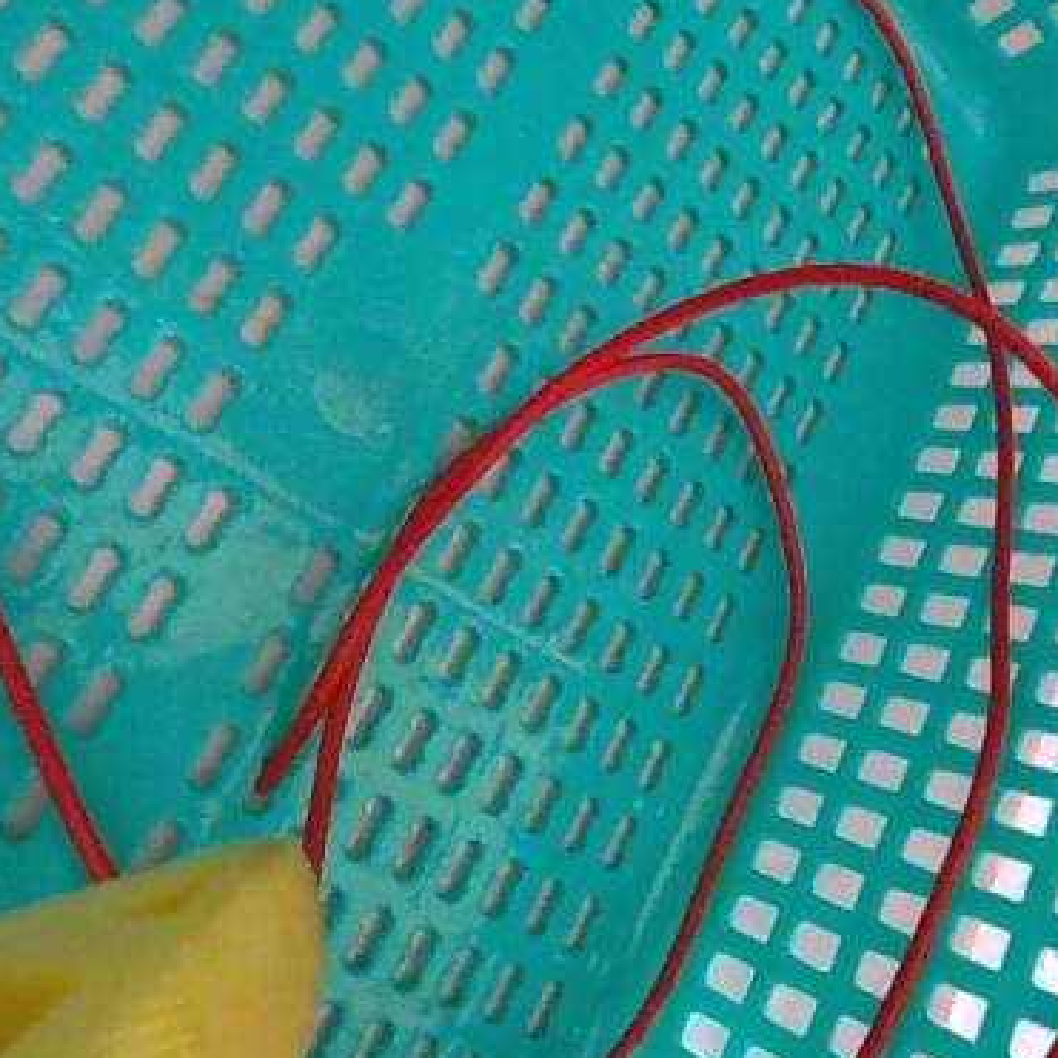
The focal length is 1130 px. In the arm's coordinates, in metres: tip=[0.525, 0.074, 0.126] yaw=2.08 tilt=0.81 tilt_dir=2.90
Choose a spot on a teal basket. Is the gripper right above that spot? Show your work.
Teal basket: pixel (226, 138)
Spot straight below the gripper: (345, 767)
Offset right in the image ≈ -0.020 m
Offset up in the image ≈ 0.095 m
Image right, in the arm's axes = (cos(yaw), sin(yaw)) = (cos(2.08), sin(2.08)) = (-0.487, 0.873)
Image up, in the arm's axes = (-sin(yaw), cos(yaw)) = (-0.873, -0.487)
Move = offset right · image right + offset up · image up = -0.020 · (-0.487, 0.873) + 0.095 · (-0.873, -0.487) = (-0.073, -0.064) m
Target = tip + move = (0.525, 0.074) + (-0.073, -0.064) = (0.452, 0.010) m
Distance to move = √((-0.073)² + (-0.064)²) = 0.097 m
Lined up (within 0.02 m)? 0.097 ≥ 0.02, so no
